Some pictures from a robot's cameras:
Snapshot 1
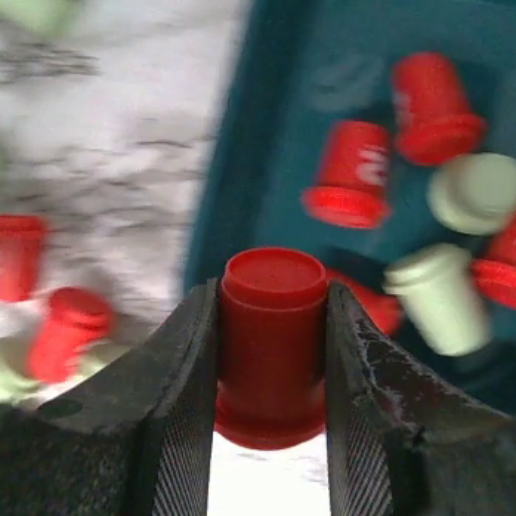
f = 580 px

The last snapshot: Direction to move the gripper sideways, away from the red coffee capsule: left.
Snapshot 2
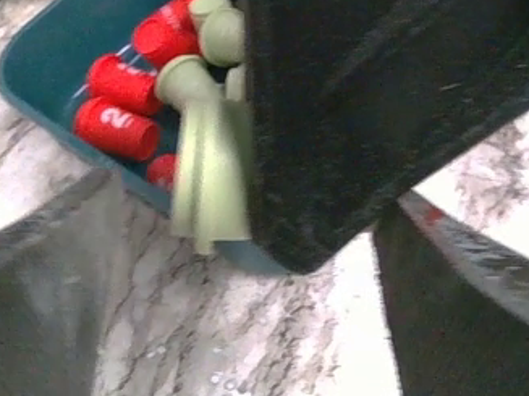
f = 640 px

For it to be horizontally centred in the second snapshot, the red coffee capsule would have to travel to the right.
